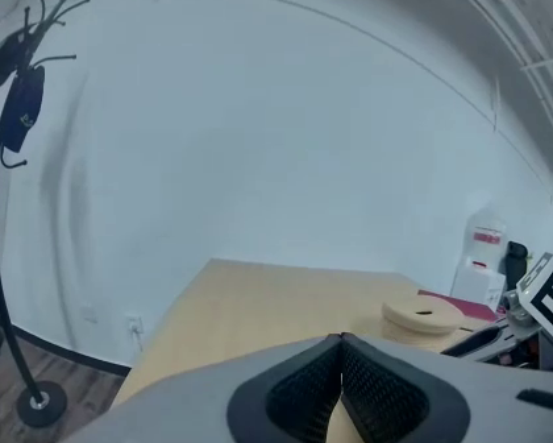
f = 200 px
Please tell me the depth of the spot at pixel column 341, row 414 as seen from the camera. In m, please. 0.187 m
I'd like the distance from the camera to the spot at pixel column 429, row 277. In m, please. 0.992 m
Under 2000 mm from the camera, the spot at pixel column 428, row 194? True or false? True
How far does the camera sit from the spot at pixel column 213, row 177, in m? 0.864 m
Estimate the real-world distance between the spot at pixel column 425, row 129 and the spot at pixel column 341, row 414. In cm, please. 137.4 cm
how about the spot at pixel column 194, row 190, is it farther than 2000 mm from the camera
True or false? False
